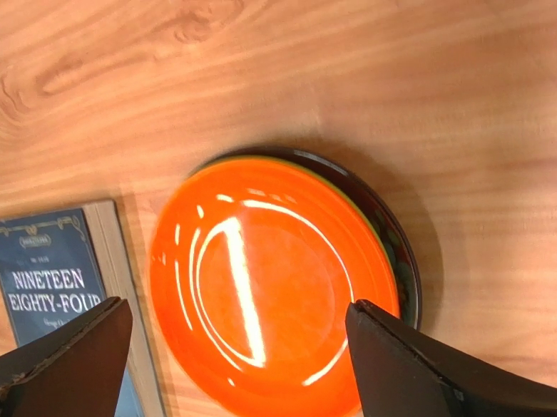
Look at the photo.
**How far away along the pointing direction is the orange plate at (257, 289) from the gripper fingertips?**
6.4 centimetres

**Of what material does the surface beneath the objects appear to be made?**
Wood or a wood-effect material

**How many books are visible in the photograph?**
One book

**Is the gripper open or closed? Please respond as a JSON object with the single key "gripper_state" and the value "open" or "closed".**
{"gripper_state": "open"}

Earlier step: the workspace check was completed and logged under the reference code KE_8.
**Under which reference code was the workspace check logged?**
The workspace check was logged under the reference code KE_8.

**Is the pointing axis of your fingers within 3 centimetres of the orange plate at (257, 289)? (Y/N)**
N

